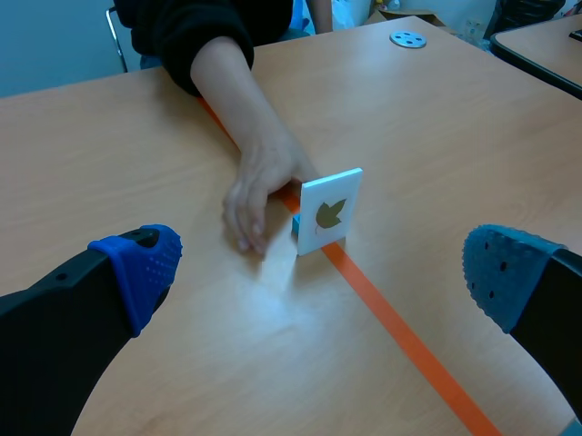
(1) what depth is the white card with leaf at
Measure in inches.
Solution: 12.8
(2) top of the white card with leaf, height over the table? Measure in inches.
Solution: 3.4
